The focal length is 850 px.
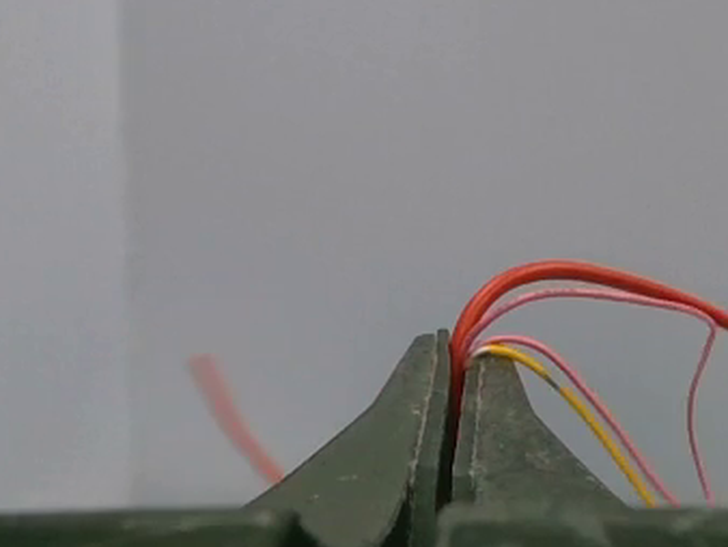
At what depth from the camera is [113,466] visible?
2.549ft

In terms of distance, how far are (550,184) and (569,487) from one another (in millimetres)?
631

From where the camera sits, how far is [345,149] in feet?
2.328

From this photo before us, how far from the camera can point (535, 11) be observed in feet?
2.079

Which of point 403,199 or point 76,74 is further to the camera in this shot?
point 403,199

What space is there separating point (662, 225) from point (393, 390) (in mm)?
624

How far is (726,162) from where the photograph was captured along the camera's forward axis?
0.654 metres

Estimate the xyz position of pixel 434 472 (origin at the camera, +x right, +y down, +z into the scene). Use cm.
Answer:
(0.8, 2.2, 9.1)

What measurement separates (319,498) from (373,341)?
2.294 feet

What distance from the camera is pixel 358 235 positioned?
29.12 inches

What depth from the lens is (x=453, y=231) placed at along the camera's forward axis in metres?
0.722

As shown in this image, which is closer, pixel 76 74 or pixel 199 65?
pixel 76 74

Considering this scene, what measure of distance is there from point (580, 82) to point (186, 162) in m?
0.336

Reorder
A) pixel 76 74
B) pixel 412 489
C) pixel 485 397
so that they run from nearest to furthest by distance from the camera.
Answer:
pixel 412 489 < pixel 485 397 < pixel 76 74

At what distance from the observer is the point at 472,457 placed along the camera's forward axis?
0.300ft

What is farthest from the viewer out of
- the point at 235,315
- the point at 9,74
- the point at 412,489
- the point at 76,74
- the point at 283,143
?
the point at 235,315

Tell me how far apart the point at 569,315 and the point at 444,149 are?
0.616 ft

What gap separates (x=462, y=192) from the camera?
2.318 ft

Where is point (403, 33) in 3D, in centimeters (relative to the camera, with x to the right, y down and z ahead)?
(3.2, -18.8, 66.0)

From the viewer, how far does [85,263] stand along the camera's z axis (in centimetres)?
66.7

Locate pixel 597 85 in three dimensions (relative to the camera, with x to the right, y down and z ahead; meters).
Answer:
(0.185, -0.150, 0.648)

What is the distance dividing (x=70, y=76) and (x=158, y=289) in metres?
0.245
